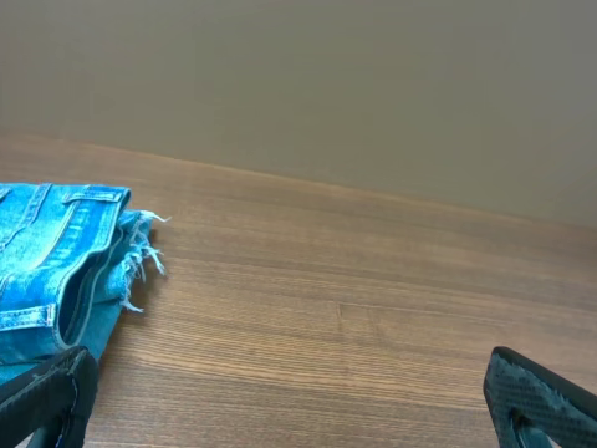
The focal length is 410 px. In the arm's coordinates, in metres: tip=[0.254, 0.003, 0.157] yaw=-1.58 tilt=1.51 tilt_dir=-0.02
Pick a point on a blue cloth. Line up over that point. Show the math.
Blue cloth: at (21, 254)
Spot straight below the gripper: below the picture
Gap right in the picture ≈ -0.179 m
Gap up in the picture ≈ 0.173 m
Picture right, in the arm's axes = (cos(yaw), sin(yaw)) = (cos(-1.58), sin(-1.58)) = (-0.009, -1.000)
Picture up, in the arm's axes = (-sin(yaw), cos(yaw)) = (1.000, -0.009)
Move = gap right * picture right + gap up * picture up = -0.179 * (-0.009, -1.000) + 0.173 * (1.000, -0.009) = (0.175, 0.177) m
Goal = tip + move = (0.254, 0.003) + (0.175, 0.177) = (0.429, 0.180) m
Length of the move = sqrt(0.175^2 + 0.177^2) = 0.249 m
Lined up before moving (within 0.02 m)? 0.249 >= 0.02, so no
